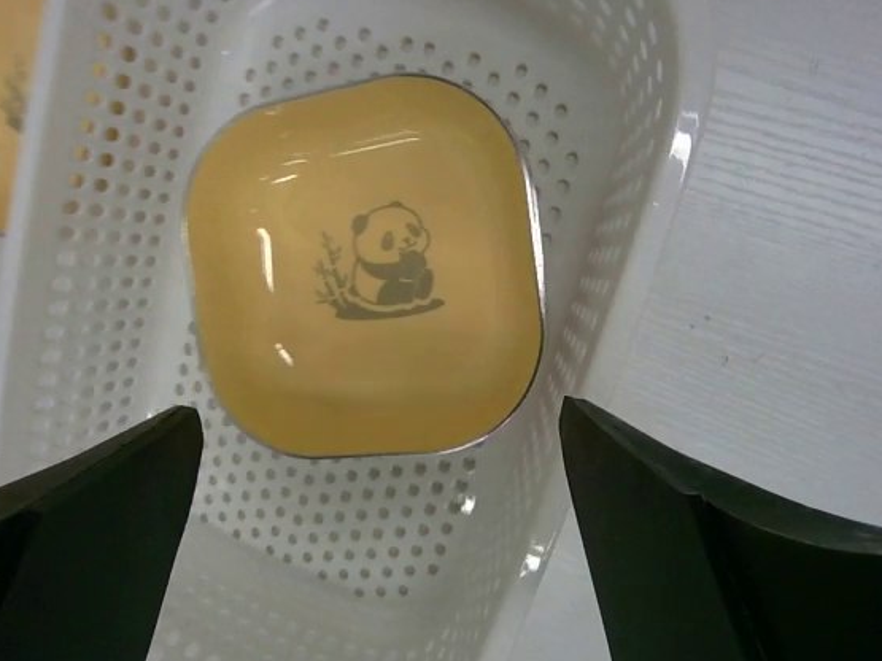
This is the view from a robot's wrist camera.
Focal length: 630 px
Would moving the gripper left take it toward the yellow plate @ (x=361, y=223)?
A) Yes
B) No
A)
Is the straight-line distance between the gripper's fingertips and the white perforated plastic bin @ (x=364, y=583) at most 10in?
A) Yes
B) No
A)
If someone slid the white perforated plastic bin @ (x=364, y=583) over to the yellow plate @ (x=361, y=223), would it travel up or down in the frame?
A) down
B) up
B)
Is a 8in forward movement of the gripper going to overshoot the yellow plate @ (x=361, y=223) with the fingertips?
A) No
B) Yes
B)
